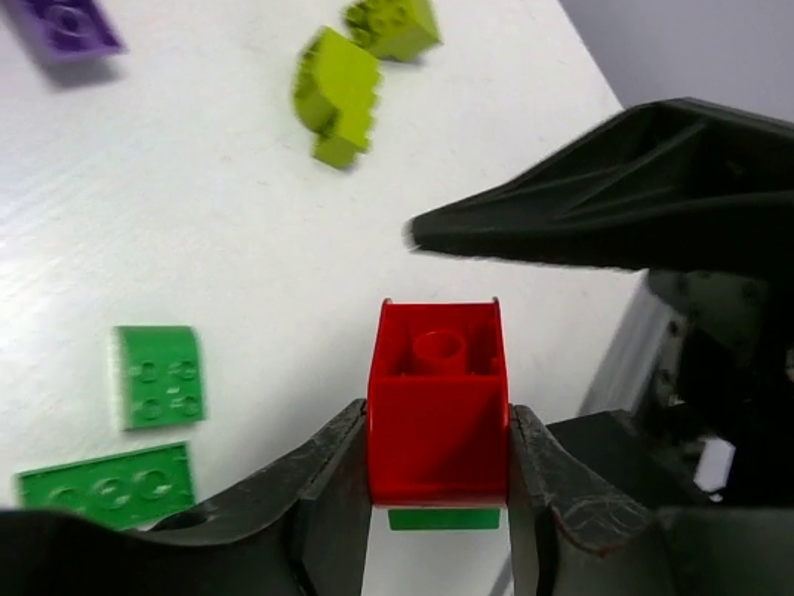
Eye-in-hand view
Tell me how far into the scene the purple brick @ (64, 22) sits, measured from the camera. Somewhere near 25.3 cm.
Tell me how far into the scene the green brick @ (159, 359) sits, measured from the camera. Somewhere near 25.6 cm.
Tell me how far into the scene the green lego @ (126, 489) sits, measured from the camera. Somewhere near 24.9 cm.
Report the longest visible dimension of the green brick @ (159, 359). Estimated 4.5 cm.
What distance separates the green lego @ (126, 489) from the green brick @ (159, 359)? ~5.8 cm
